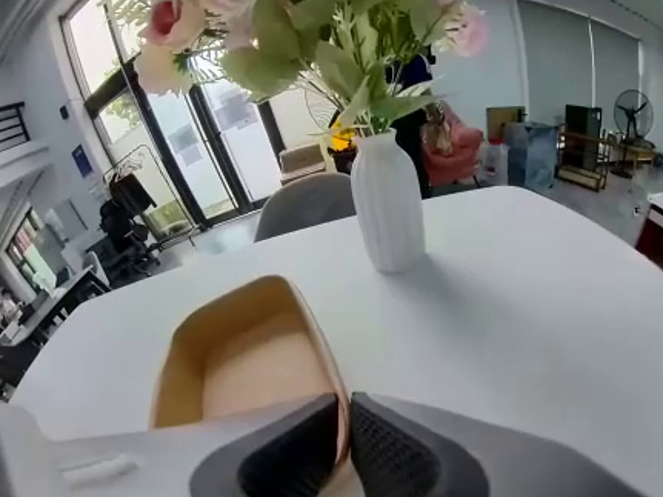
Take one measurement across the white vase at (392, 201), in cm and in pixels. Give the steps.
Physical size: about 5.5 cm
Edges: (355, 209), (419, 196)
Size in the image = sqrt((419 - 355)^2 + (209 - 196)^2) = 65 px
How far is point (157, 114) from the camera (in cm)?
227.4
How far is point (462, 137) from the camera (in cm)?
174.0
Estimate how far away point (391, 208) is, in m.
0.182
